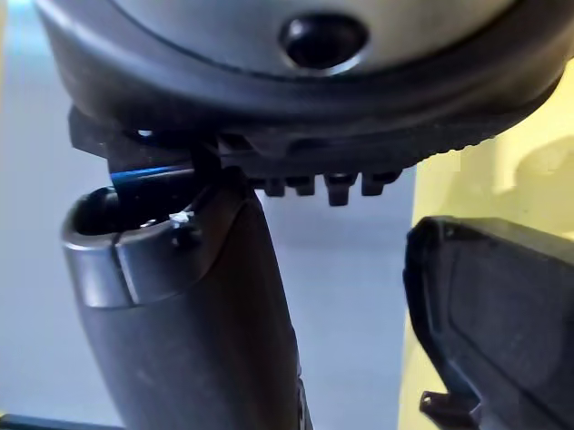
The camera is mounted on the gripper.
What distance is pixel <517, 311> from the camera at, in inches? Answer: approx. 3.6 in
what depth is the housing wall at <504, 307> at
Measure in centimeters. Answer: approx. 9.9 cm
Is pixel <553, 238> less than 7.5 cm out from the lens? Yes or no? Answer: no
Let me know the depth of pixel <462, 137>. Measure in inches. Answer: approx. 2.7 in
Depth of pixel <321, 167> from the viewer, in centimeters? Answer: approx. 8.3 cm
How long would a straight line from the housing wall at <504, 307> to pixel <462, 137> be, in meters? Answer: approx. 0.072 m
